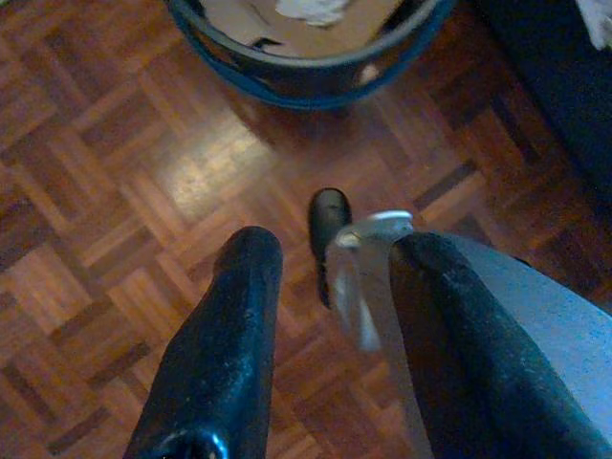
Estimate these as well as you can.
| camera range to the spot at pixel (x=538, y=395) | 5.4cm. |
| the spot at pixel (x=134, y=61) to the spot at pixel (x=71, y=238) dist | 30.5cm. |
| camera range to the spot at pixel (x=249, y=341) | 6.1cm. |
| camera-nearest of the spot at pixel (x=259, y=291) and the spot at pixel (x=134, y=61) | The spot at pixel (x=259, y=291). |
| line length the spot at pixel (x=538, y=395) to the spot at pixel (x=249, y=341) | 4.3cm. |
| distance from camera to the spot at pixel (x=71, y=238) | 63.0cm. |
